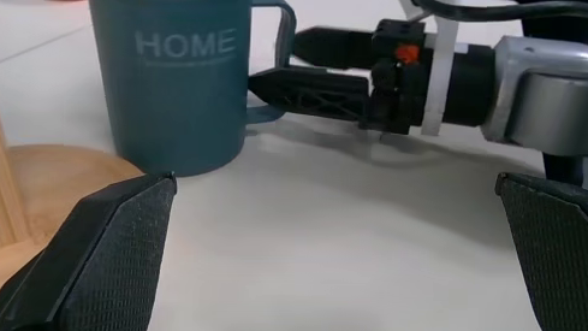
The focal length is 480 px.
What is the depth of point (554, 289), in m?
0.080
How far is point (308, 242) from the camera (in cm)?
22.5
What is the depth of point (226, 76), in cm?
23.4
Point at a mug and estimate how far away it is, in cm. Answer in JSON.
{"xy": [170, 21], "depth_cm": 20.3}
